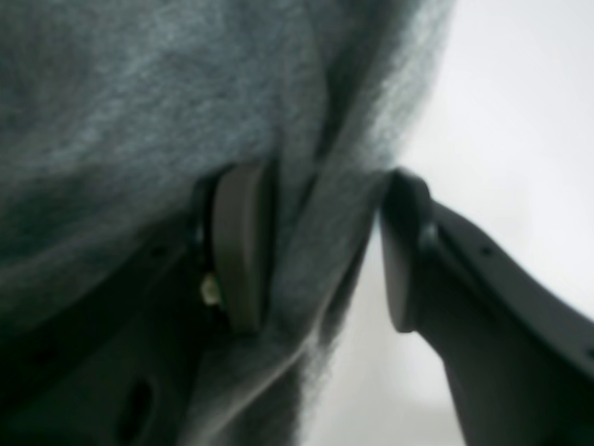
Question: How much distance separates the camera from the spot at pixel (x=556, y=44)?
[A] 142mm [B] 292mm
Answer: A

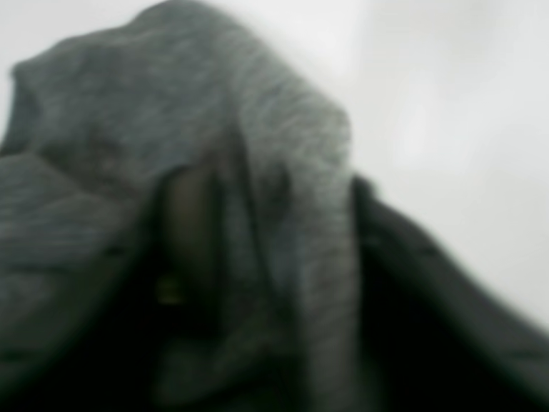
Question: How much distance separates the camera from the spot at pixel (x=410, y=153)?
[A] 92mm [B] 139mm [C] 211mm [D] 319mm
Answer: B

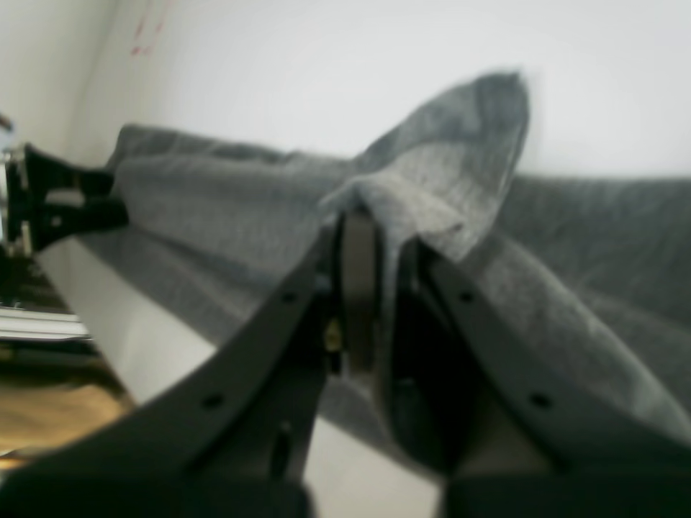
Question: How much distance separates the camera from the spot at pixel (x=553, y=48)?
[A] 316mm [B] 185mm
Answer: B

